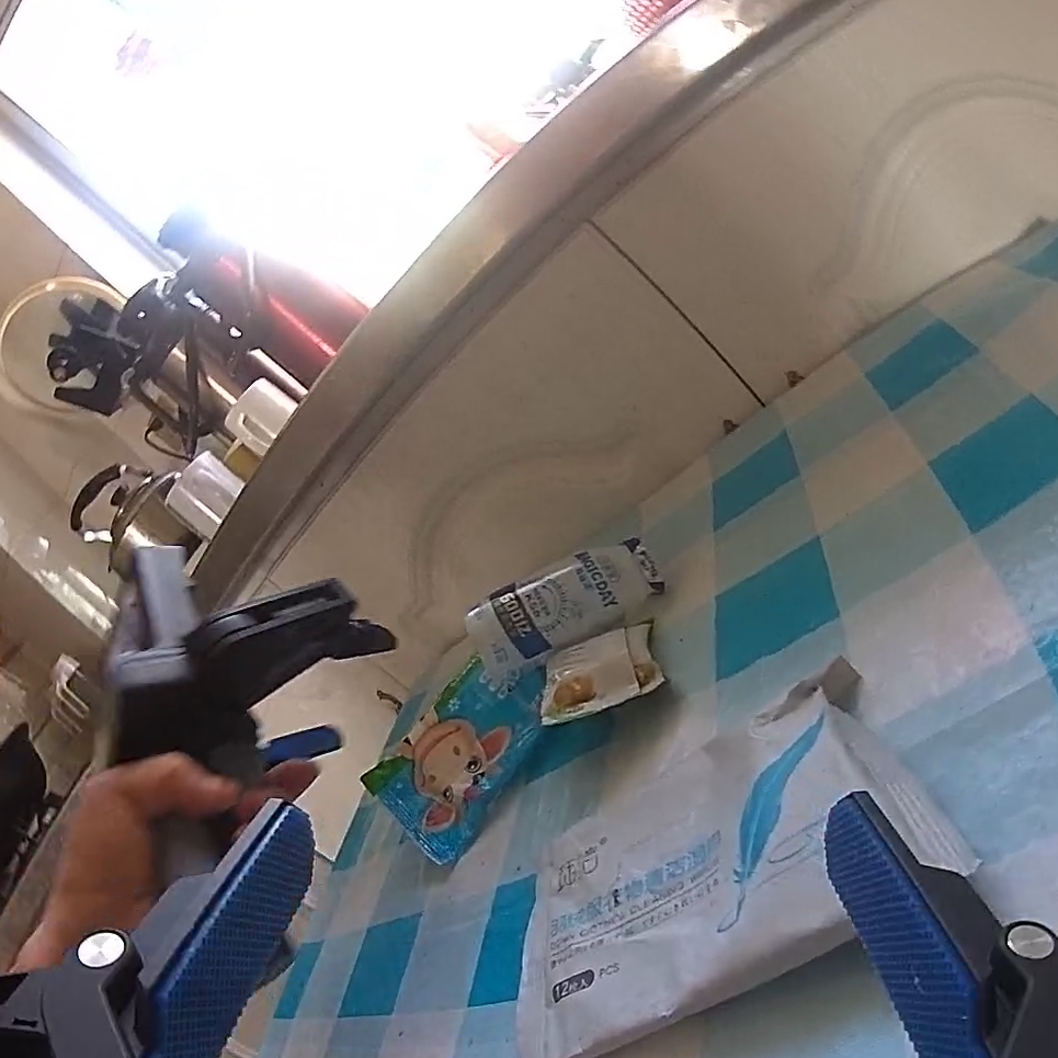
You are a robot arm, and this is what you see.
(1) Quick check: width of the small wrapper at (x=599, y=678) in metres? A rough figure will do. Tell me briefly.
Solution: Close to 0.05 m.
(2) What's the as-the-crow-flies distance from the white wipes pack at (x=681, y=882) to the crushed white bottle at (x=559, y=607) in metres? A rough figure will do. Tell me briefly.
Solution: Roughly 0.16 m in a straight line.
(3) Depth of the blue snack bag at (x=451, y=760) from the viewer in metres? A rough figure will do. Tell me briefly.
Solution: It's about 0.33 m away.
